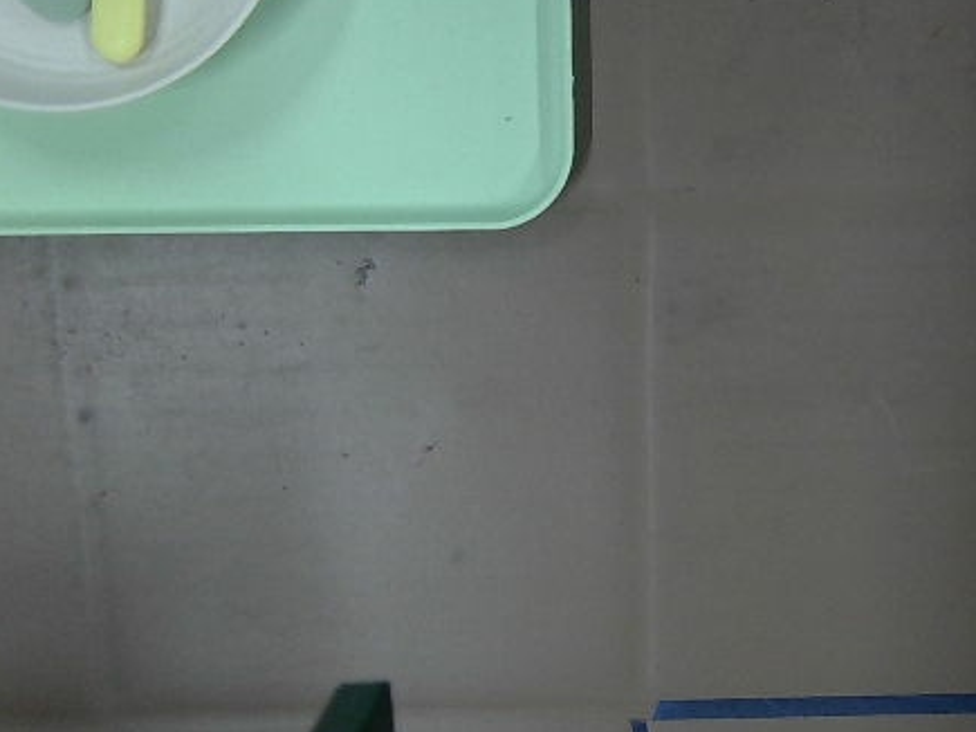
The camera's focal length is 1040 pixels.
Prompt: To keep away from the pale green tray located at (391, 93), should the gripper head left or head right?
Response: Right

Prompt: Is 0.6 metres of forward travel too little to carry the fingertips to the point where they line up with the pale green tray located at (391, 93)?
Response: No

